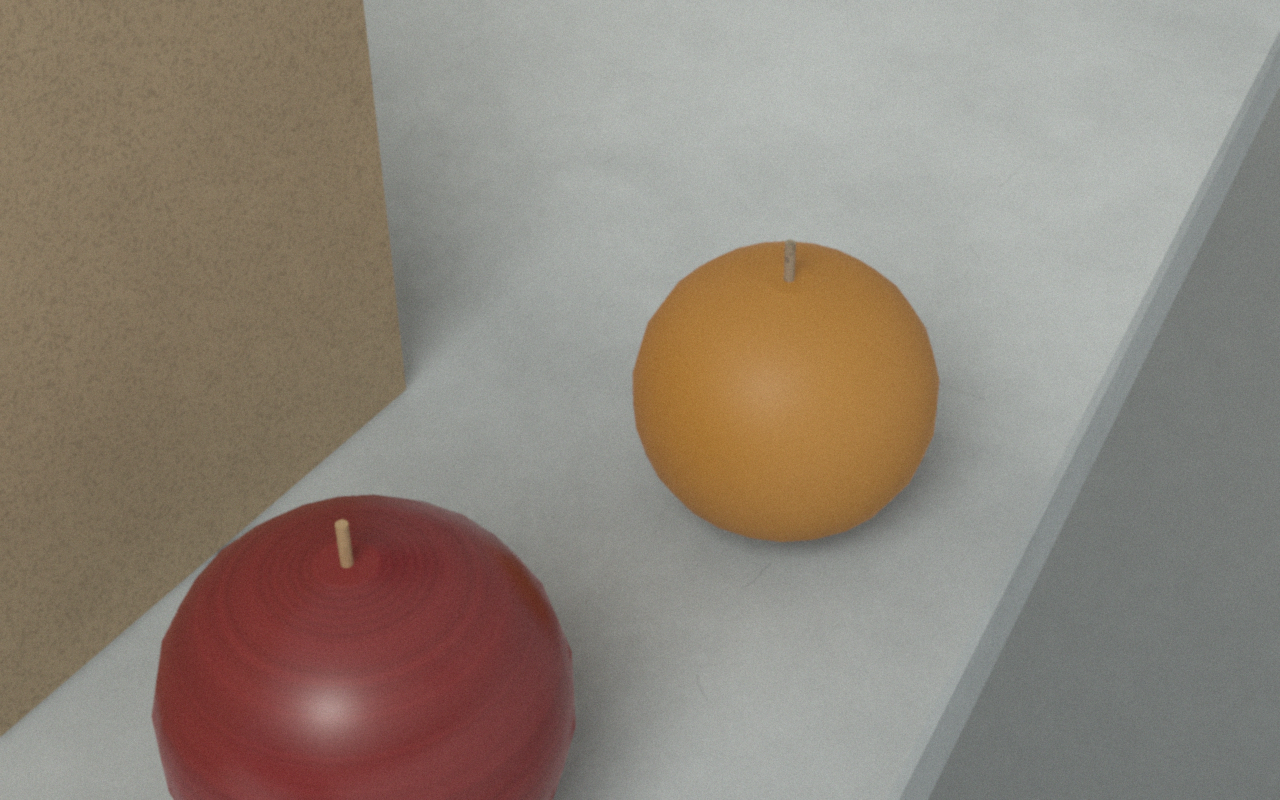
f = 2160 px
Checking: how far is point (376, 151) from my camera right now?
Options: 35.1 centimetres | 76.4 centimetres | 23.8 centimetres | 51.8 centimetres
51.8 centimetres
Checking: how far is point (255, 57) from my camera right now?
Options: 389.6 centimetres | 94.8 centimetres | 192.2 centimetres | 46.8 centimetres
46.8 centimetres
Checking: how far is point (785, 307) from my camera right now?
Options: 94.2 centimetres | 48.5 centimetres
48.5 centimetres
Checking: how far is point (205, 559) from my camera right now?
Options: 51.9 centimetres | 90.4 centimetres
51.9 centimetres
